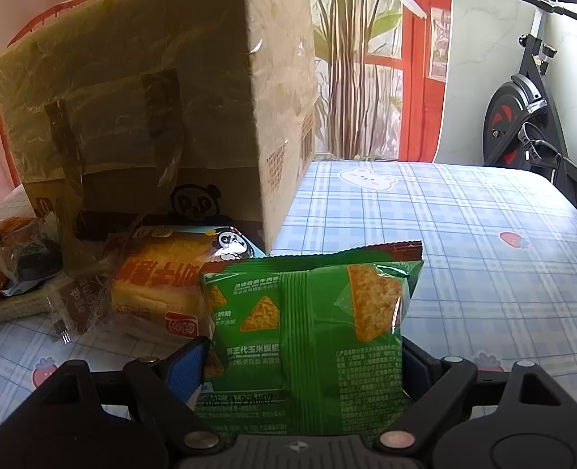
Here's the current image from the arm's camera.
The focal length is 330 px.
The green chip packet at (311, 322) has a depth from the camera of 11.4 cm.
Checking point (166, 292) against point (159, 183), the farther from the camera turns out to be point (159, 183).
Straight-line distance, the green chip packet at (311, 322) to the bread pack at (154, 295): 11.3 cm.
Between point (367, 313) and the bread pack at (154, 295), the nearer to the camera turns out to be point (367, 313).
